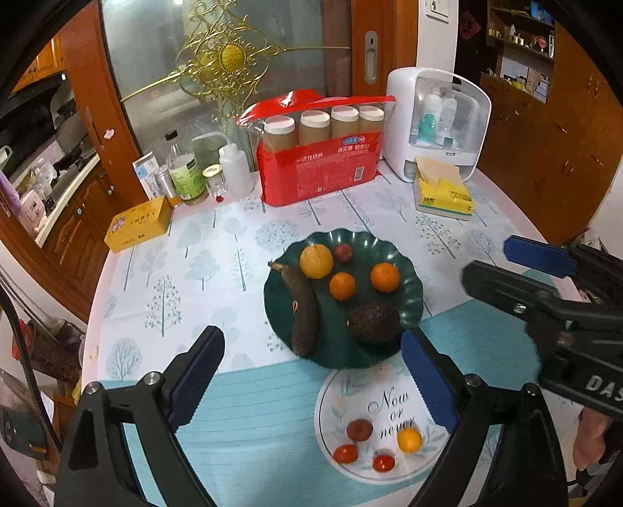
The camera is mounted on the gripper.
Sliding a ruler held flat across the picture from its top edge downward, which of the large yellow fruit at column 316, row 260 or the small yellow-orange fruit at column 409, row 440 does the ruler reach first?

the large yellow fruit

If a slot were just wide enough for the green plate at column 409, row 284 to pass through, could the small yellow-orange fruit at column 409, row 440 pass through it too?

yes

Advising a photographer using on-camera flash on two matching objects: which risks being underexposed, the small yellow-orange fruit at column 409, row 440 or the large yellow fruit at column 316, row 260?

the large yellow fruit

